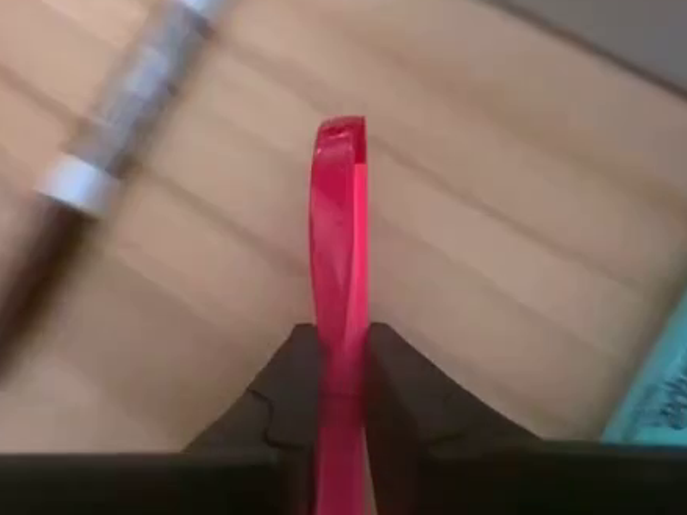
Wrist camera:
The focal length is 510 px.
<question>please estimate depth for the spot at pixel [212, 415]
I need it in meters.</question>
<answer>0.114</answer>
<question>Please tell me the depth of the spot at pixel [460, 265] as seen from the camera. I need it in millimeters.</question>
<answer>127</answer>
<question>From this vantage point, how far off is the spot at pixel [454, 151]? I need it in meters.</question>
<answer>0.133</answer>
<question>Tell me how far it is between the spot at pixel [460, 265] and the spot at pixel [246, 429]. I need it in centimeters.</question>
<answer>7.9</answer>
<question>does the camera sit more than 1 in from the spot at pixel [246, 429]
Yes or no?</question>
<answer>Yes</answer>
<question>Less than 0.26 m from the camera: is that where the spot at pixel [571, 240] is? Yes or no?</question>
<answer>Yes</answer>
